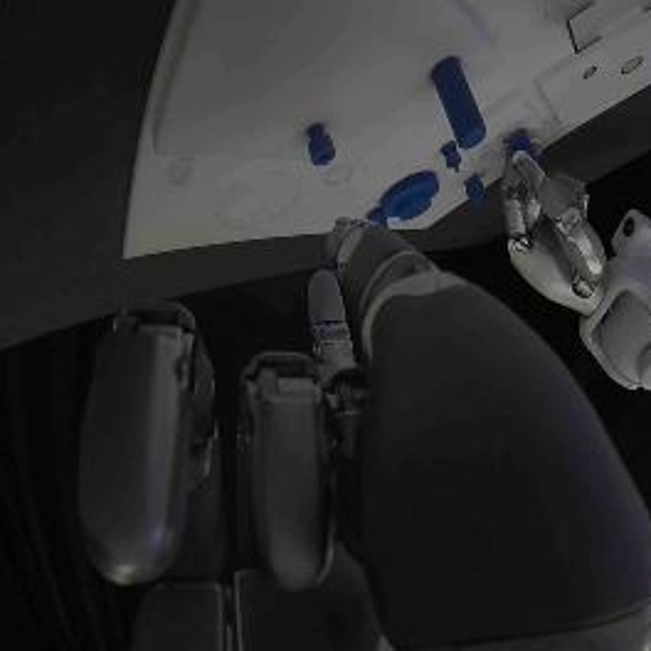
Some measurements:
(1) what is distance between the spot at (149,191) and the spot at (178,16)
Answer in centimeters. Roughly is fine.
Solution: 9 cm.
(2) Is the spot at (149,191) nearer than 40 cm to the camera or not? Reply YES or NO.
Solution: YES.
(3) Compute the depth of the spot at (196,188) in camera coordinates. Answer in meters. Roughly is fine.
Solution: 0.19 m.
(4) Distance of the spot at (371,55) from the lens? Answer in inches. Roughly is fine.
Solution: 5 in.
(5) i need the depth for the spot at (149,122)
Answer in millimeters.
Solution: 134 mm.
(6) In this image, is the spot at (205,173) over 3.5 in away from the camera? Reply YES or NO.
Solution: YES.
